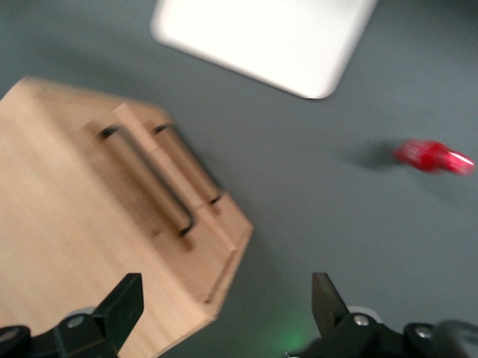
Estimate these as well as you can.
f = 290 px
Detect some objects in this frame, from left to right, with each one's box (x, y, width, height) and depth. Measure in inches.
wooden drawer box: [0, 78, 252, 280]; 11.9 in
white tray: [151, 0, 225, 98]; 21.5 in
red bottle: [394, 139, 80, 36]; 18.8 in

